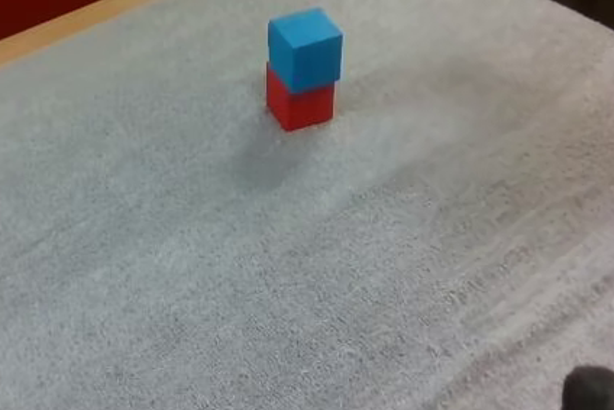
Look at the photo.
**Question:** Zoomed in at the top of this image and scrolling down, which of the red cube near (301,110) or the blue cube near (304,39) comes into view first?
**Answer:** the blue cube

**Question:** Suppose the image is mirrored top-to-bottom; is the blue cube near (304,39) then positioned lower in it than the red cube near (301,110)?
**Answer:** yes

